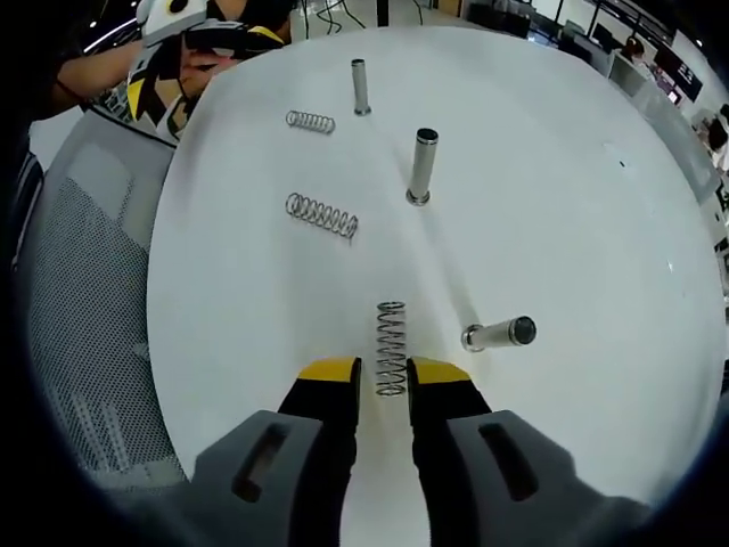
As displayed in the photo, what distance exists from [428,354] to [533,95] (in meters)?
0.411

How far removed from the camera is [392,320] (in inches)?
5.14

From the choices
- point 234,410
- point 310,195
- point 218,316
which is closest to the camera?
point 234,410

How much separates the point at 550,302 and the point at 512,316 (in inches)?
1.39

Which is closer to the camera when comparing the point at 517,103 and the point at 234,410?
the point at 234,410

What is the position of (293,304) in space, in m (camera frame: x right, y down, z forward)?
(-0.048, 0.025, 0.136)

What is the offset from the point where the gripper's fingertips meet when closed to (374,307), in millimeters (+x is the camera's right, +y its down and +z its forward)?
(-4, -37, 9)

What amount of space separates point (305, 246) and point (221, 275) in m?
0.066

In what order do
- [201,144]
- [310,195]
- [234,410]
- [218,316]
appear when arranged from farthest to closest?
1. [201,144]
2. [310,195]
3. [218,316]
4. [234,410]

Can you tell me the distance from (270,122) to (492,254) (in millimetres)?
249

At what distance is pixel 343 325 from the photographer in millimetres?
130

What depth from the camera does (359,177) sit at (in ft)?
0.565

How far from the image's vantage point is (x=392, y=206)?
160 millimetres

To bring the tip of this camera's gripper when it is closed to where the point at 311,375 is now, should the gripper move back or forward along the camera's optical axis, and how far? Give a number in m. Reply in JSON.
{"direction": "back", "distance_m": 0.035}

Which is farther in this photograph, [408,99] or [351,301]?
[408,99]

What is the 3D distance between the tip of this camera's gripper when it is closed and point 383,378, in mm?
7

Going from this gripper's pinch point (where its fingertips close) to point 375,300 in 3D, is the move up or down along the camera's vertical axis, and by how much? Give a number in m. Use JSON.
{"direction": "up", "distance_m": 0.041}

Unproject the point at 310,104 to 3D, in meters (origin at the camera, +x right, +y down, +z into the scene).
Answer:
(-0.072, -0.178, 0.222)

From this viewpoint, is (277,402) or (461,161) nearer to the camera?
(277,402)

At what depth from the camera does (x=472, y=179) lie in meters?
0.170

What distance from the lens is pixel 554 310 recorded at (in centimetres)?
12.7

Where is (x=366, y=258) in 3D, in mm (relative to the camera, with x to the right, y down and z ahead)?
(-5, -3, 146)

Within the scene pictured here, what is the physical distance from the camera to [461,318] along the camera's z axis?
129 mm

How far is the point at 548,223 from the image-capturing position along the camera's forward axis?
0.504 feet

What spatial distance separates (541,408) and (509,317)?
0.067 m

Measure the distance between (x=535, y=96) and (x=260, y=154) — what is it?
0.406 meters

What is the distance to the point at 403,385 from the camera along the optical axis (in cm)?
11.6
